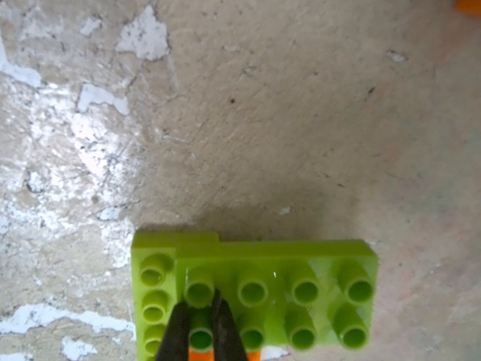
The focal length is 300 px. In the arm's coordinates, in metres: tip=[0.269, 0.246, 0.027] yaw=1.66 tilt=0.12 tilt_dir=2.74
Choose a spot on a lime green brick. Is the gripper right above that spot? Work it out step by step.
Lime green brick: at (280, 288)
Going straight down, the gripper lands at: (199, 319)
Gap right in the image ≈ 0.024 m
Gap up in the image ≈ 0.012 m
Image right, in the arm's axes = (cos(yaw), sin(yaw)) = (cos(1.66), sin(1.66)) = (-0.089, 0.996)
Image up, in the arm's axes = (-sin(yaw), cos(yaw)) = (-0.996, -0.089)
Move = gap right × image right + gap up × image up = 0.024 × (-0.089, 0.996) + 0.012 × (-0.996, -0.089) = (-0.014, 0.023) m
Goal = tip + move = (0.269, 0.246) + (-0.014, 0.023) = (0.255, 0.269) m
Distance to move = √((-0.014)² + 0.023²) = 0.027 m
Lined up (within 0.02 m)? 0.027 ≥ 0.02, so no
